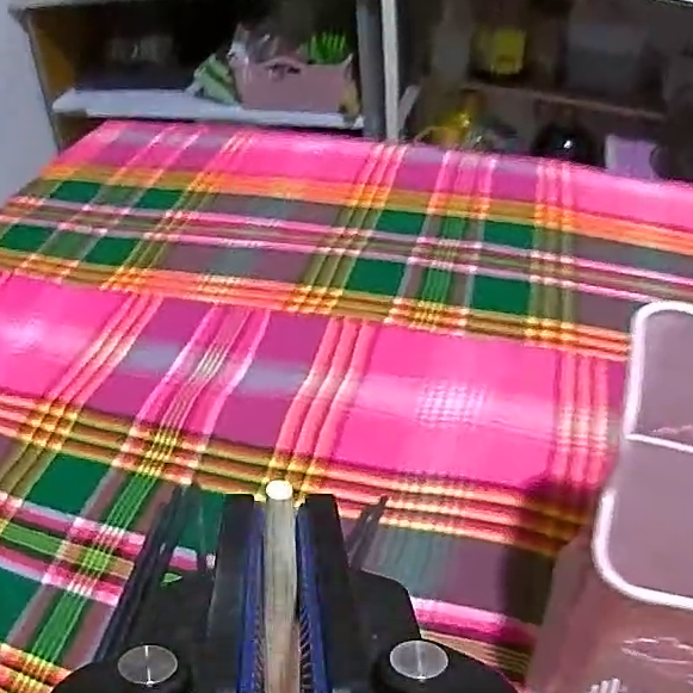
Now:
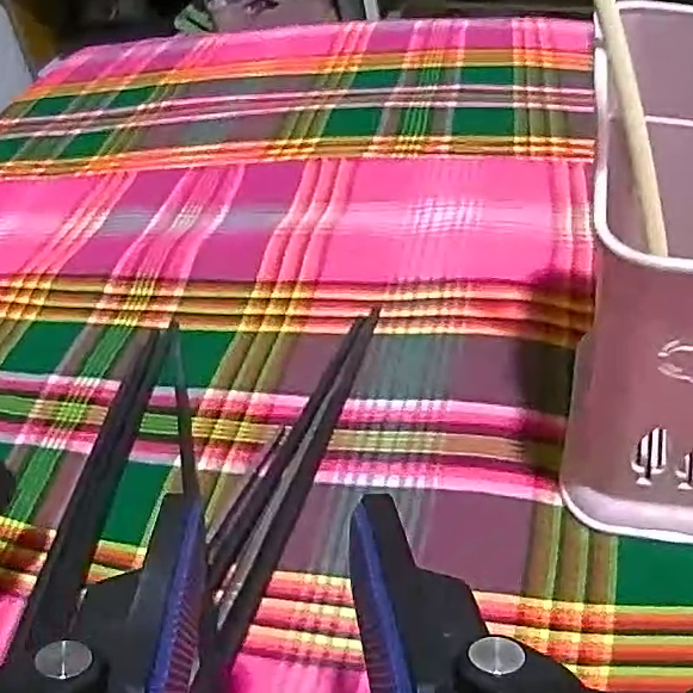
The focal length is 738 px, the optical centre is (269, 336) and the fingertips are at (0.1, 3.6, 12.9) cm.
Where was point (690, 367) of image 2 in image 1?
[647, 651]
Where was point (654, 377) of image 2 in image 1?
[617, 653]
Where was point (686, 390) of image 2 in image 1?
[641, 662]
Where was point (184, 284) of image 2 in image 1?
[206, 440]
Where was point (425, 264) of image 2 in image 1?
[433, 456]
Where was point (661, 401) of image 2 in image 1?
[620, 666]
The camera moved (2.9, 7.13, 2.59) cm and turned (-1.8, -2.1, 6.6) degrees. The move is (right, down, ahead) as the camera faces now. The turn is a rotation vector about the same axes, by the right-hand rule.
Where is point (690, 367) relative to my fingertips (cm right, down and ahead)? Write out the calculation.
In image 1: (647, 651)
Lens distortion: too large to triangulate
Depth by eye ≈ 16.8 cm
Right of the camera ≈ 10.9 cm
Down from the camera ≈ 0.8 cm
From the fingertips = (right, down, depth) − fingertips = (10.9, 0.8, 16.8) − (0.1, 3.6, 12.9) = (10.8, -2.8, 3.9) cm
Would the fingertips close on that exact spot? no
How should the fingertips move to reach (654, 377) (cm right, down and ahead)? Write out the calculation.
In image 1: (617, 653)
Lens distortion: too large to triangulate
Depth by eye ≈ 17.6 cm
Right of the camera ≈ 10.2 cm
Down from the camera ≈ 1.1 cm
From the fingertips = (right, down, depth) − fingertips = (10.2, 1.1, 17.6) − (0.1, 3.6, 12.9) = (10.1, -2.5, 4.7) cm
Would the fingertips close on that exact spot? no
